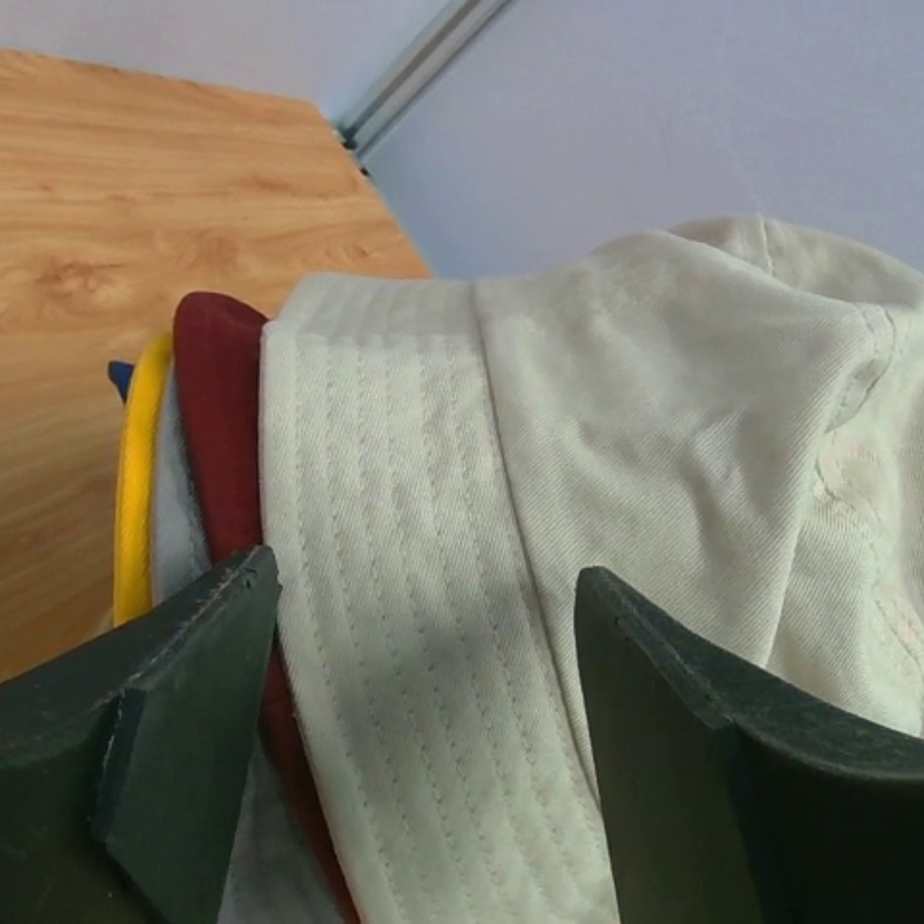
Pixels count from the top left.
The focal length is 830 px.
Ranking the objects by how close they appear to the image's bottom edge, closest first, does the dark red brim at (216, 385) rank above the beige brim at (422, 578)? No.
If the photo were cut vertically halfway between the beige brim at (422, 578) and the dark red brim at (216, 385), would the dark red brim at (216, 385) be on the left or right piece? Left.
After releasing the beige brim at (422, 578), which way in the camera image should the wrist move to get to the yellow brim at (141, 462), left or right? Left.
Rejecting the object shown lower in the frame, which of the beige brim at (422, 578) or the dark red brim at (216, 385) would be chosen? The dark red brim.
